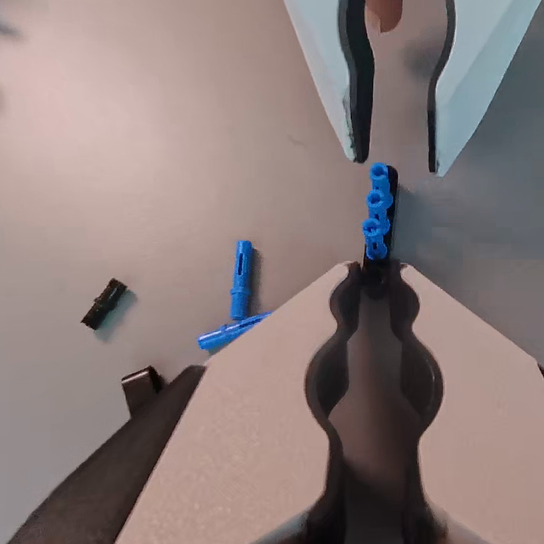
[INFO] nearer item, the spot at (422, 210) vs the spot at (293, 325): the spot at (293, 325)
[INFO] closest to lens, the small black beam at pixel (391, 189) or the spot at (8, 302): the small black beam at pixel (391, 189)
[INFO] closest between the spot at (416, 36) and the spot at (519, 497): the spot at (519, 497)
